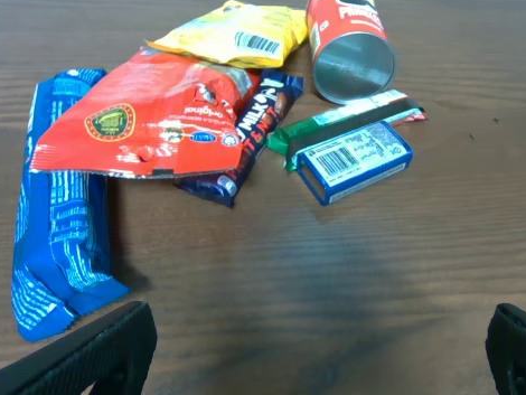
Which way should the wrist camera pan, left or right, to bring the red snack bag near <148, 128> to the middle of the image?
left
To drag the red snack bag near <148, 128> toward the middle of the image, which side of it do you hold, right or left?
right
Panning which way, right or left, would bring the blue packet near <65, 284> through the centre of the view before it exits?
left
